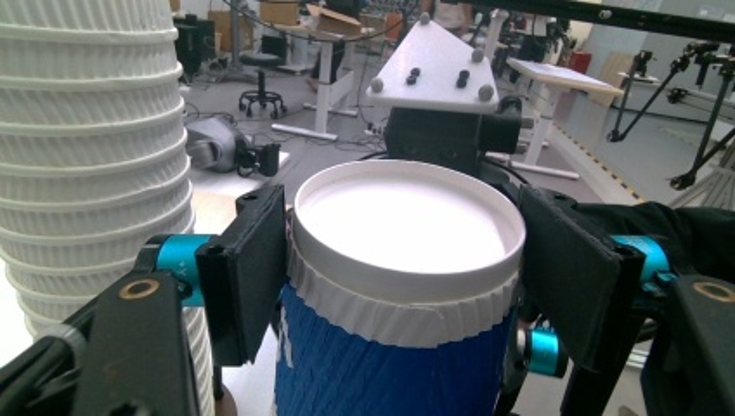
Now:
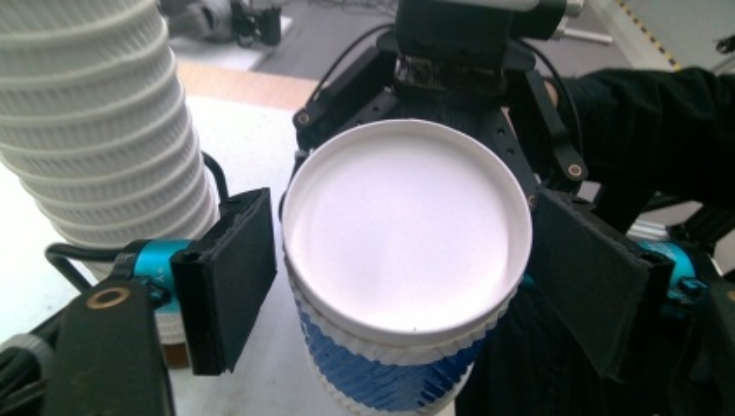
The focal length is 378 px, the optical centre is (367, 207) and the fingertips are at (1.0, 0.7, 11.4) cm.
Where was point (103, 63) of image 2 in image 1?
[131, 189]
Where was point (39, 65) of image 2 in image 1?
[75, 190]
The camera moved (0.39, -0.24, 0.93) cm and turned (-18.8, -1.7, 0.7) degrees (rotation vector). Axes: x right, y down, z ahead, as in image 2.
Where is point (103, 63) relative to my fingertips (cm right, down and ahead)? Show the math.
Same point in image 1: (131, 189)
Lens distortion: small
Without the rotation = (131, 189) rotated by (18.8, 1.7, -0.7) degrees = (129, 63)
Parallax in x = 129 - 103 = 26 px
Pixels from centre = 129 - 367 = -238 px
Depth = (focal length * move right - pixels from centre * move ahead) / parallax = (378 * 0.39 - (-238) * 0.93) / 26 = (147.42 - (-221.34)) / 26 = 368.76 / 26 = 14.2 cm
Right of the camera ≈ -10.1 cm
Down from the camera ≈ -5.5 cm
From the fingertips = (right, down, depth) - fingertips = (-10.1, -5.5, 14.2) - (1.0, 0.7, 11.4) = (-11.1, -6.2, 2.8) cm
Would the fingertips close on that exact spot? no
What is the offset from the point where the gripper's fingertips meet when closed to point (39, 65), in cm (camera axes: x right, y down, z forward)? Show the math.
Same point in image 1: (75, 190)
Lens distortion: small
Without the rotation = (75, 190) rotated by (18.8, 1.7, -0.7) degrees = (72, 65)
Parallax in x = 72 - 39 = 33 px
Pixels from centre = 72 - 367 = -295 px
Depth = (focal length * move right - pixels from centre * move ahead) / parallax = (378 * 0.39 - (-295) * 0.93) / 33 = (147.42 - (-274.35)) / 33 = 421.77 / 33 = 12.8 cm
Right of the camera ≈ -11.3 cm
Down from the camera ≈ -4.9 cm
From the fingertips = (right, down, depth) - fingertips = (-11.3, -4.9, 12.8) - (1.0, 0.7, 11.4) = (-12.3, -5.6, 1.4) cm
Would the fingertips close on that exact spot? no
